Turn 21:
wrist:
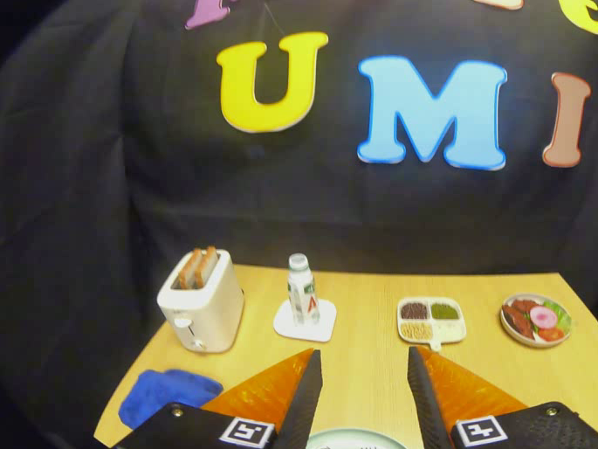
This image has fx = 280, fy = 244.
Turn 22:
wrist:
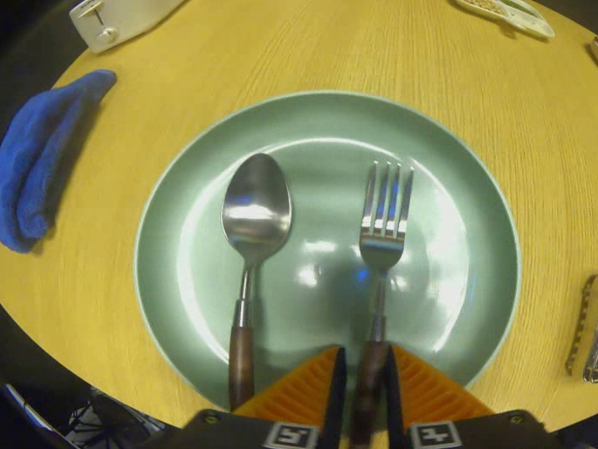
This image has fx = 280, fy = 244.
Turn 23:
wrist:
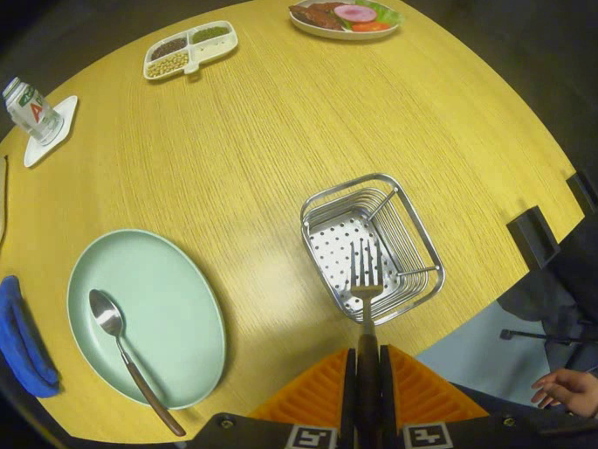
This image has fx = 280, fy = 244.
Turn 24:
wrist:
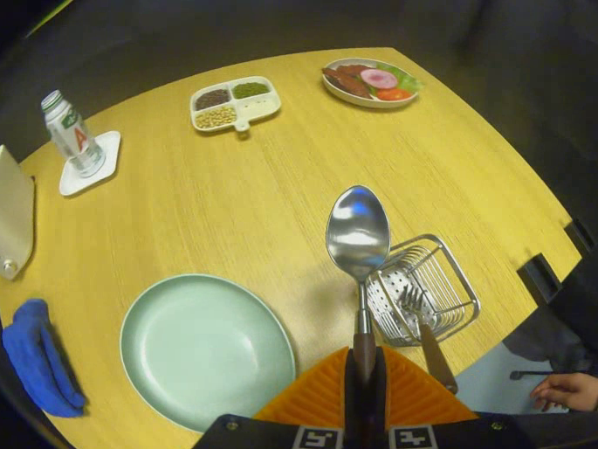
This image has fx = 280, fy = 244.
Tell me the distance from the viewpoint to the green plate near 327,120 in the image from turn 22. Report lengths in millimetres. 153
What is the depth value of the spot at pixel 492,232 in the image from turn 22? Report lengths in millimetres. 126
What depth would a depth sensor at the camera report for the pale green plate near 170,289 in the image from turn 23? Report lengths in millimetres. 256
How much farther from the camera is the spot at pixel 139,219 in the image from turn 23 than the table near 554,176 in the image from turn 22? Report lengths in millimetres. 142
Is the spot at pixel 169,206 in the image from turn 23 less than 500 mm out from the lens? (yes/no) Yes
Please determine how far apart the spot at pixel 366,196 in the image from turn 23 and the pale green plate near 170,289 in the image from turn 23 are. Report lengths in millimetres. 217
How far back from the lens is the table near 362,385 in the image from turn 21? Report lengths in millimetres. 413
